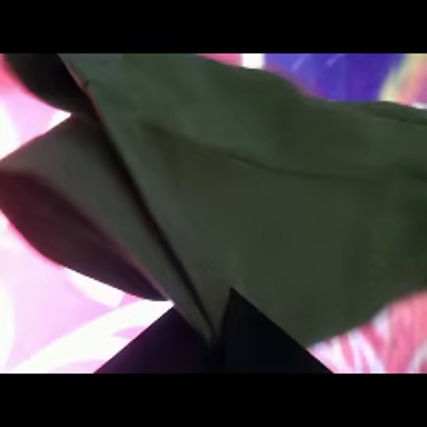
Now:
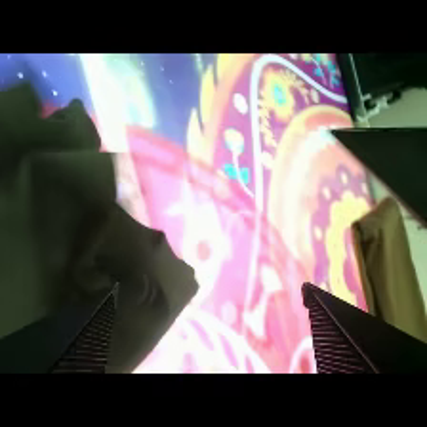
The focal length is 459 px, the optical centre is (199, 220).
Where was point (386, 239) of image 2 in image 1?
out of view
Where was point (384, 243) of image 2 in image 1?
out of view
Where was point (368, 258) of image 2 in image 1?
out of view
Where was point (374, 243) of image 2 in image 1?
out of view
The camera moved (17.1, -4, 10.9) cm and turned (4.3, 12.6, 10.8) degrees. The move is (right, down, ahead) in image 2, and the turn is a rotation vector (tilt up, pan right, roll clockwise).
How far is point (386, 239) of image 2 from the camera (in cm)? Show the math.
Match in image 1: out of view, so can't triangulate
Depth by eye ≈ 73.3 cm
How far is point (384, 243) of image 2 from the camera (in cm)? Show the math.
Match in image 1: out of view, so can't triangulate
Depth by eye ≈ 72.6 cm
